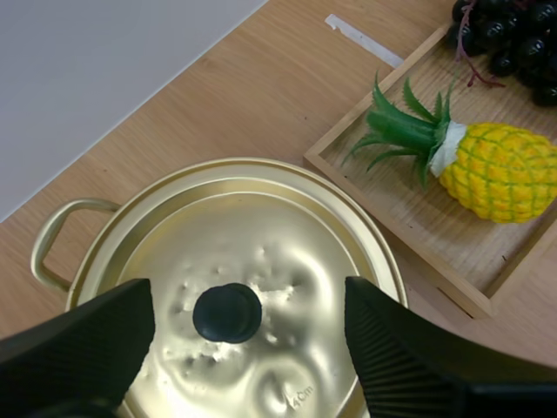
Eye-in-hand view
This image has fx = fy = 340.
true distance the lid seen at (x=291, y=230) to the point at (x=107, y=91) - 19.6 cm
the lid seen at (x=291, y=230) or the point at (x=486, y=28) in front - the lid seen at (x=291, y=230)
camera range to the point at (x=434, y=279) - 22.8 cm
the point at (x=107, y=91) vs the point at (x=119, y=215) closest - the point at (x=119, y=215)
